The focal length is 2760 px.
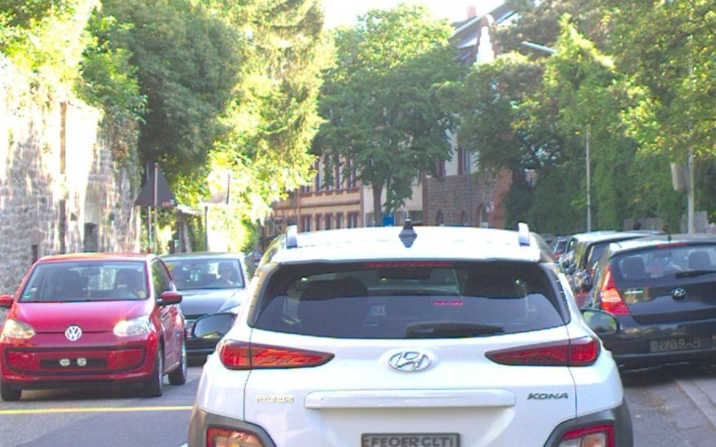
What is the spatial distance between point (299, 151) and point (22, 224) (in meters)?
41.0

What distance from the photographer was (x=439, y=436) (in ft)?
33.9

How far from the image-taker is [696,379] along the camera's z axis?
2784cm

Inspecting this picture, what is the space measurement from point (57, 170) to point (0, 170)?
4.12 m

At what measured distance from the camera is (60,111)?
41.4 metres

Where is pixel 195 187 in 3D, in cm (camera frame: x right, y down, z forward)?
(-331, -73, 5631)

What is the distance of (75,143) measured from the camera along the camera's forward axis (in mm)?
42450

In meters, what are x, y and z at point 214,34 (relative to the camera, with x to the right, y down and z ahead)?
(-2.79, -3.65, 53.78)

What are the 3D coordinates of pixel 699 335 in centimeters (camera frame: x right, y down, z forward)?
(336, 109, 2718)

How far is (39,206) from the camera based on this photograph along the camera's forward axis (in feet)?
131

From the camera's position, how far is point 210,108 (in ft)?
176

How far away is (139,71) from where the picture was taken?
169ft

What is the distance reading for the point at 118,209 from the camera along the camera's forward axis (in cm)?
4725

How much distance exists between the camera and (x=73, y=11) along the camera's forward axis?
40887 mm
